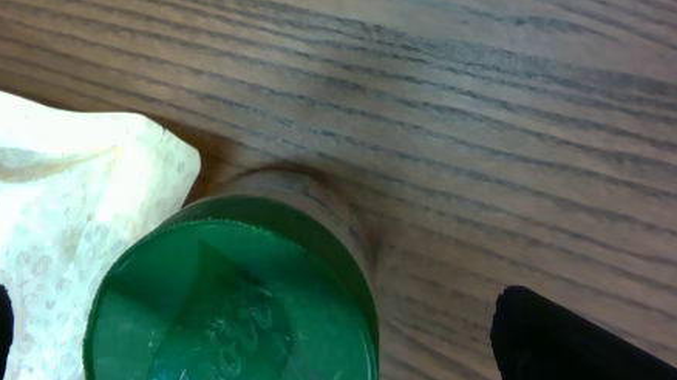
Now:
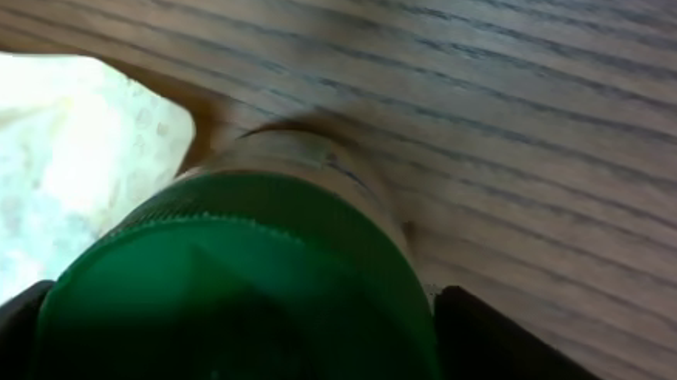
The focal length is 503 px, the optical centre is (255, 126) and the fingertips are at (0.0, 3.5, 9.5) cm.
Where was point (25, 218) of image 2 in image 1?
[80, 245]
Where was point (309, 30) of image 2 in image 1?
[312, 92]
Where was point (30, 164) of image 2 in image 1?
[86, 200]
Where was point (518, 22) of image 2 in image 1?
[474, 85]
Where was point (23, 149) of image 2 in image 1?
[82, 187]
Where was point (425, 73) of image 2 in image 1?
[405, 126]
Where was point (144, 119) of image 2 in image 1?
[169, 160]
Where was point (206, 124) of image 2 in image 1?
[213, 162]
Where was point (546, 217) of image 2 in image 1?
[505, 241]
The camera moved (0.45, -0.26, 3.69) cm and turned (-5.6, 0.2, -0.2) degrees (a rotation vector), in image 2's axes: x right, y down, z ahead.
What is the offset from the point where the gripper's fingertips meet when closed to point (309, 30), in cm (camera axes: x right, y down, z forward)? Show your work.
Match in image 1: (312, 92)
Lens distortion: small
With the camera's turn undone = (312, 92) rotated by (5.6, -0.2, 0.2) degrees = (311, 42)
Shift in y = 42 - 30 = 12 px
Pixels from centre = 42 - 126 = -84 px
Depth = (focal length · move down - pixels from centre · move ahead) / shift = (503 · (-0.26) - (-84) · 3.69) / 12 = (-130.78 - (-309.96)) / 12 = 179.18 / 12 = 14.9 cm
Right of the camera = (x - centre x) · depth / focal length = (309 - 255) · 14.9 / 503 = 1.6 cm
Down from the camera = (y - centre y) · depth / focal length = (30 - 126) · 14.9 / 503 = -2.8 cm
From the fingertips = (right, down, depth) - fingertips = (1.6, -2.8, 14.9) - (0.0, 3.5, 9.5) = (1.6, -6.3, 5.4) cm
If I closed now, would that point be between the fingertips? no
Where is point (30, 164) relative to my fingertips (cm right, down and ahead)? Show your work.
Match in image 1: (86, 200)
Lens distortion: small
With the camera's turn undone = (86, 200) rotated by (5.6, -0.2, 0.2) degrees = (85, 150)
Shift in x = 85 - 30 = 55 px
Pixels from centre = 85 - 255 = -170 px
Depth = (focal length · move right - pixels from centre · move ahead) / shift = (503 · 0.45 - (-170) · 3.69) / 55 = (226.35 - (-627.3)) / 55 = 853.65 / 55 = 15.5 cm
Right of the camera = (x - centre x) · depth / focal length = (30 - 255) · 15.5 / 503 = -6.9 cm
Down from the camera = (y - centre y) · depth / focal length = (164 - 126) · 15.5 / 503 = 1.2 cm
From the fingertips = (right, down, depth) - fingertips = (-6.9, 1.2, 15.5) - (0.0, 3.5, 9.5) = (-6.9, -2.3, 6.0) cm
If I closed now, would that point be between the fingertips? no
